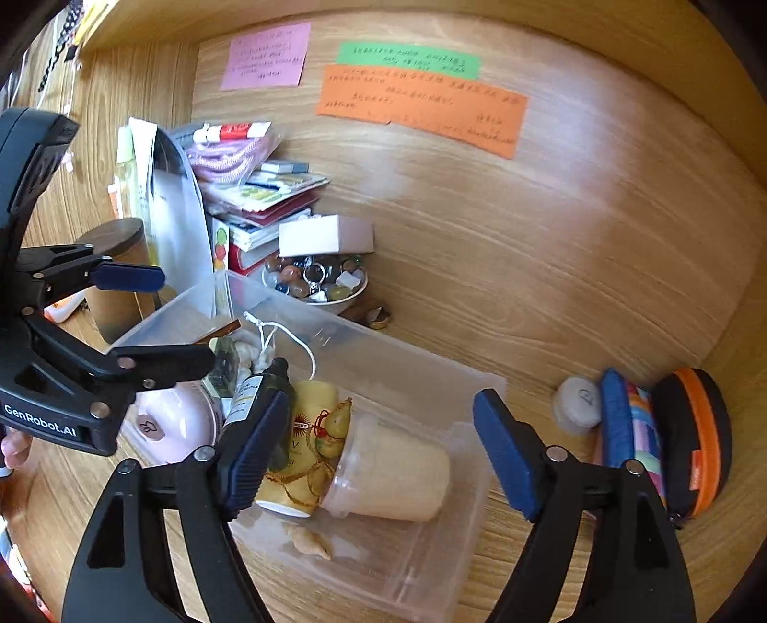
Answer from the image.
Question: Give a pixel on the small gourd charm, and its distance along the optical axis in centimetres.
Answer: column 336, row 422, 16.4 cm

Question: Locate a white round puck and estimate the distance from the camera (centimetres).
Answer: column 578, row 403, 25.4 cm

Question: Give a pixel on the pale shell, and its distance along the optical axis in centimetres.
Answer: column 309, row 542, 14.5 cm

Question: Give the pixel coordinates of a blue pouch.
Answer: column 623, row 427

